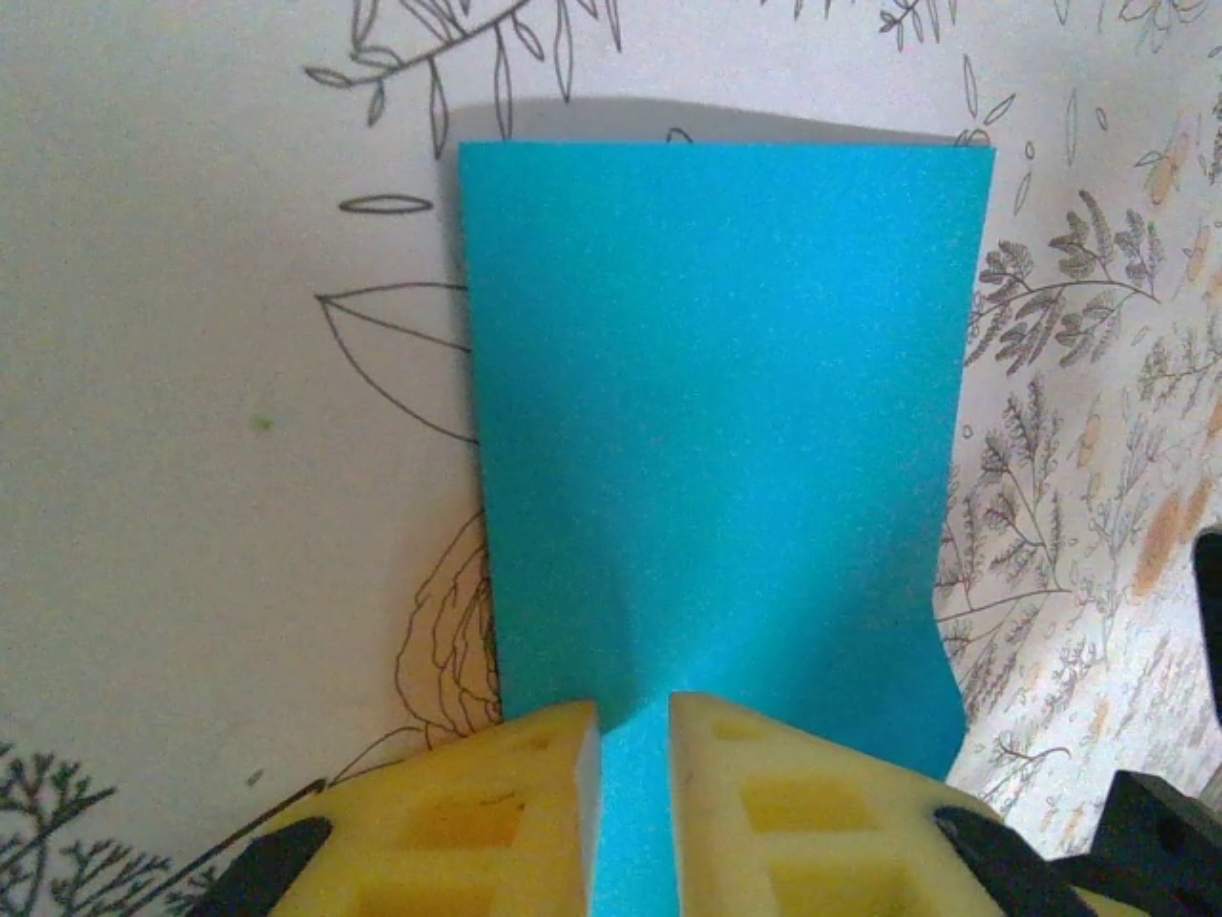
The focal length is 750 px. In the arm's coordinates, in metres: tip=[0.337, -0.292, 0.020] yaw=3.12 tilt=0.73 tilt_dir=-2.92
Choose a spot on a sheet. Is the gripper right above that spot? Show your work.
Sheet: at (726, 421)
Going straight down, the gripper lands at: (621, 724)
Offset right in the picture ≈ 0.016 m
Offset up in the picture ≈ 0.038 m
Picture right, in the arm's axes = (cos(yaw), sin(yaw)) = (cos(3.12), sin(3.12)) = (-1.000, 0.022)
Picture up, in the arm's axes = (-sin(yaw), cos(yaw)) = (-0.022, -1.000)
Move = offset right * picture right + offset up * picture up = 0.016 * (-1.000, 0.022) + 0.038 * (-0.022, -1.000) = (-0.017, -0.038) m
New position = tip + move = (0.337, -0.292) + (-0.017, -0.038) = (0.320, -0.330) m
Distance to move = sqrt((-0.017)^2 + (-0.038)^2) = 0.042 m
Lined up (within 0.02 m)? 0.042 >= 0.02, so no
